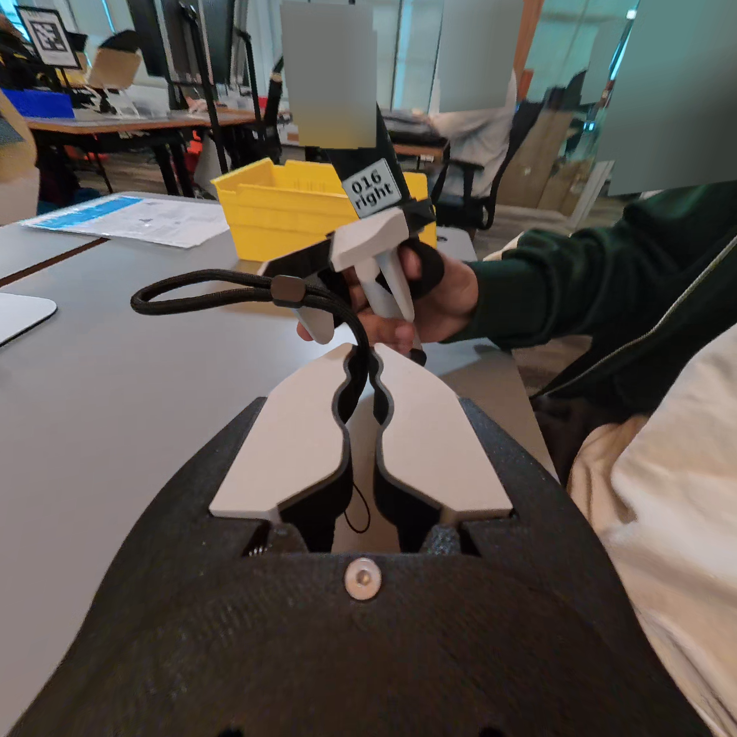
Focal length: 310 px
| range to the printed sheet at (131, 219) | 21.6 inches |
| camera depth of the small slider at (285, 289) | 4.5 inches |
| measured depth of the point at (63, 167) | 76.2 inches |
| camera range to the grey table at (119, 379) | 10.3 inches |
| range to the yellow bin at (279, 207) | 15.5 inches |
